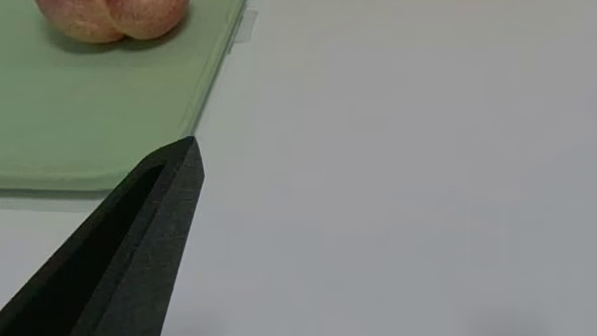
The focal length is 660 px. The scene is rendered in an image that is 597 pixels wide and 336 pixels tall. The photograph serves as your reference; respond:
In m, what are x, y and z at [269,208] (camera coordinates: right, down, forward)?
(-0.010, 0.016, 0.257)

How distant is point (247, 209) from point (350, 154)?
5.0 centimetres

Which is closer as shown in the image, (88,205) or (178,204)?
(178,204)

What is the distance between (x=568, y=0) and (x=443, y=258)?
0.680 ft

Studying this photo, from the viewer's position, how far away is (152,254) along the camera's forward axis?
0.325ft

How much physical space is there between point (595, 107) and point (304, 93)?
0.443 feet

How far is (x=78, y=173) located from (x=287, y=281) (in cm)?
10.4

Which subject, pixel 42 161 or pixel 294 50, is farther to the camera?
pixel 294 50

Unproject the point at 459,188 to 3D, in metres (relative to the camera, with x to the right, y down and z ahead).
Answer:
(0.065, 0.008, 0.256)

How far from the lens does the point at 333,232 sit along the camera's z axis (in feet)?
0.80

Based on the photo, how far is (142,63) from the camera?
0.33m

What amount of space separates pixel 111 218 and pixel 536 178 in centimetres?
20.0

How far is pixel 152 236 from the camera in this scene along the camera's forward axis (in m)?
0.10

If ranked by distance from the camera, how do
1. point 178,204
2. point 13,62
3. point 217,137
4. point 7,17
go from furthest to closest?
point 7,17 → point 13,62 → point 217,137 → point 178,204

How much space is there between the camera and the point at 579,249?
0.23 meters

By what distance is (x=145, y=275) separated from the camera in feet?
0.32

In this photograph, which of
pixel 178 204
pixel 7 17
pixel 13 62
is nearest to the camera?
pixel 178 204

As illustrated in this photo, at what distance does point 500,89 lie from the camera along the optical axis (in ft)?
0.99

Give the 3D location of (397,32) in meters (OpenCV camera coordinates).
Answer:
(0.053, -0.071, 0.343)

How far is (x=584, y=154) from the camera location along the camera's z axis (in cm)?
26.4

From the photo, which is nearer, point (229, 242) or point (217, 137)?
point (229, 242)

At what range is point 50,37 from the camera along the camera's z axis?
35.5 cm
